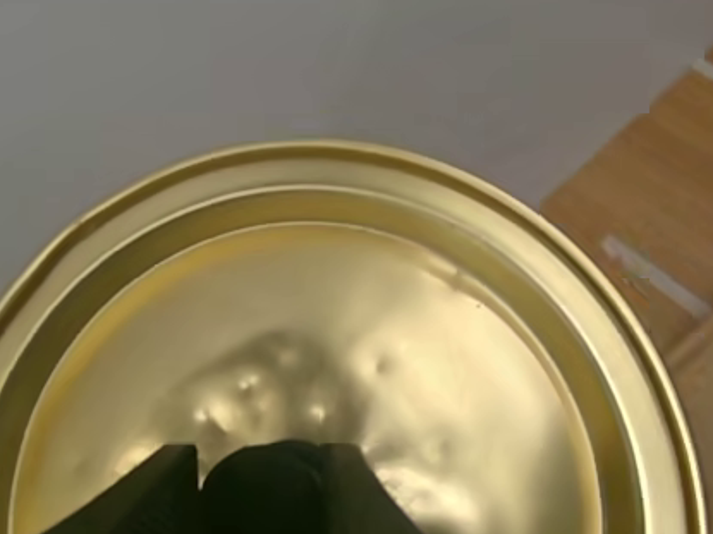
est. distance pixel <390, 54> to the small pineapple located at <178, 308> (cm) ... Not in this picture.
gold lid position in the image ... <320, 411>
